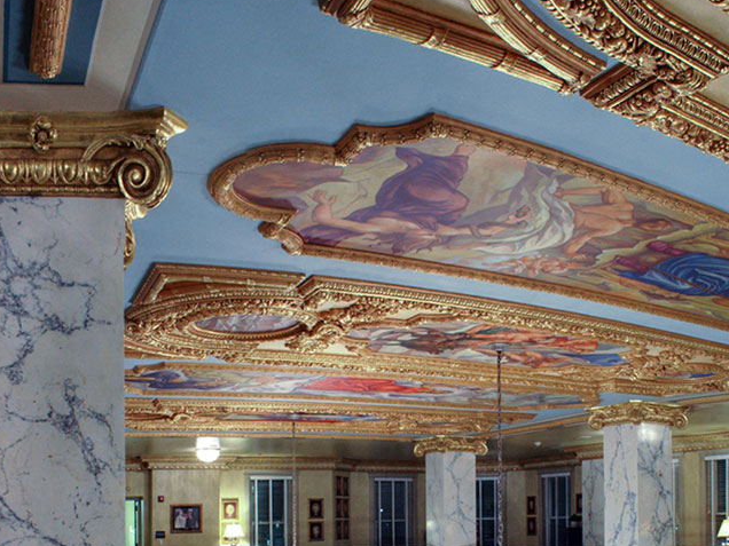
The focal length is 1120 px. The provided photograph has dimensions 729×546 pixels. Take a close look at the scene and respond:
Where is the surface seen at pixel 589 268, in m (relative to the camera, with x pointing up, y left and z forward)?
(0.03, -1.47, 7.22)

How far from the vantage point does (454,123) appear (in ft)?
15.0

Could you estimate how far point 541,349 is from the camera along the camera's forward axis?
10604 mm

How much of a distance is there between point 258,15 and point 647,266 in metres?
4.14

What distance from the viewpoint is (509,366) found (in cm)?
1182

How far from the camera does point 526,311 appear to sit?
859cm

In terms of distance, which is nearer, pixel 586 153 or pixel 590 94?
pixel 590 94

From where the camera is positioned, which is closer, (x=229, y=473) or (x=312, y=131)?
(x=312, y=131)

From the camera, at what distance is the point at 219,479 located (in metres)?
24.6

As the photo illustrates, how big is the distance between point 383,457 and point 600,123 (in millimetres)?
22099

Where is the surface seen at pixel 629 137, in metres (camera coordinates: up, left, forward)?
(0.57, -1.11, 4.60)

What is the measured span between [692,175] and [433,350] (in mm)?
5896

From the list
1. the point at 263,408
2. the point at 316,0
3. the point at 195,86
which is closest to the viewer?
the point at 316,0

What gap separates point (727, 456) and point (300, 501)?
31.6ft

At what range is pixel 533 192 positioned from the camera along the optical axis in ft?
18.3

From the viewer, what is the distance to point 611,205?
5.69 metres

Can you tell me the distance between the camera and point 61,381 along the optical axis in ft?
13.8

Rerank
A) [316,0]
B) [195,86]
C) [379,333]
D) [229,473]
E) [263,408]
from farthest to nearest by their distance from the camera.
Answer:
[229,473] > [263,408] > [379,333] > [195,86] > [316,0]

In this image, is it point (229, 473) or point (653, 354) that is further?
point (229, 473)

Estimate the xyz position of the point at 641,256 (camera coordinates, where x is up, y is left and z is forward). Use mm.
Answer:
(105, -1717, 6810)

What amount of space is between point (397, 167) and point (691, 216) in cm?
162

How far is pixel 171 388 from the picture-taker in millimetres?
13827

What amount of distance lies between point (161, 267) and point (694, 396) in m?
8.09
